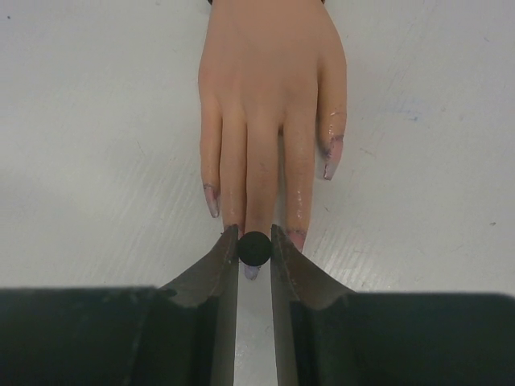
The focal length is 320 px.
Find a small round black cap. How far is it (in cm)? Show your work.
Position in the image: (254, 245)
Opposite edges: (254, 232), (254, 266)
Size in pixels = 266 − 232 = 34 px
True size ≈ 1.4 cm
Distance = focal length × true size ÷ size in pixels = 320 × 1.4 ÷ 34 = 13.2 cm
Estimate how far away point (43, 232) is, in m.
0.20
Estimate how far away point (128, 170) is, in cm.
19.9
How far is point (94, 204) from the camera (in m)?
0.20
